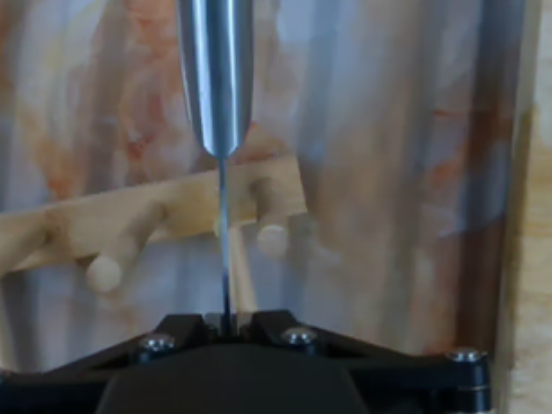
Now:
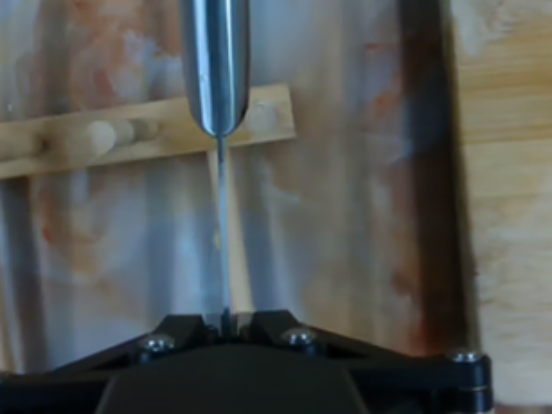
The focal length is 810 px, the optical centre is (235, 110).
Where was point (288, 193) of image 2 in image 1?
[329, 251]
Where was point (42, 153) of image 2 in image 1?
[81, 168]
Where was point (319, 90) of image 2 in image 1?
[377, 150]
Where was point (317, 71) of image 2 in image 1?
[379, 130]
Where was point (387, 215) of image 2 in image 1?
[427, 287]
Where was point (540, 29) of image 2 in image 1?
out of view
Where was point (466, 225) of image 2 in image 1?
[509, 316]
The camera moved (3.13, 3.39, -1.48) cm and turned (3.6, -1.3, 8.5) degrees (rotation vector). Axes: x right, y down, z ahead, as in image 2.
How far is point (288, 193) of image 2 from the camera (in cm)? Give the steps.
In image 1: (329, 251)
Lens distortion: small
With the camera's turn undone = (329, 251) rotated by (-3.6, 1.3, -8.5) degrees = (373, 287)
Shift in y = 287 - 193 = 94 px
Pixels from centre = 287 - 110 = 177 px
Depth = (focal length * move down - pixels from centre * move ahead) / shift = (810 * 3.39 - 177 * (-1.48)) / 94 = (2745.9 - (-261.96)) / 94 = 3007.86 / 94 = 32.0 cm
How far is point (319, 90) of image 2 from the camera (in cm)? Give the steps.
In image 1: (377, 150)
Lens distortion: small
With the camera's turn undone = (377, 150) rotated by (-3.6, 1.3, -8.5) degrees = (405, 178)
Shift in y = 178 - 90 = 88 px
Pixels from centre = 178 - 110 = 68 px
Depth = (focal length * move down - pixels from centre * move ahead) / shift = (810 * 3.39 - 68 * (-1.48)) / 88 = (2745.9 - (-100.64)) / 88 = 2846.54 / 88 = 32.3 cm
